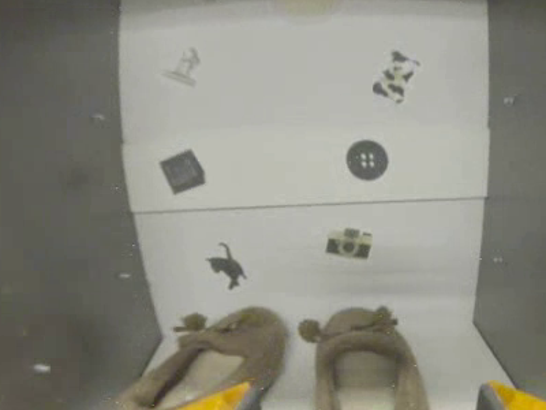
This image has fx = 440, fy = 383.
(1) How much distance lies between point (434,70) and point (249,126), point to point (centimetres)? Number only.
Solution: 18.0
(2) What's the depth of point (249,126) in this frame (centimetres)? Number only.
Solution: 39.8
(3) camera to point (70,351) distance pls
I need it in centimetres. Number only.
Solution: 29.2
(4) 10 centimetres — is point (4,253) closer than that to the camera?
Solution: Nope.
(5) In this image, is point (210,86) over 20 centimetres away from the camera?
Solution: Yep.
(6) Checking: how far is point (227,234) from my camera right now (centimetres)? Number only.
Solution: 42.5
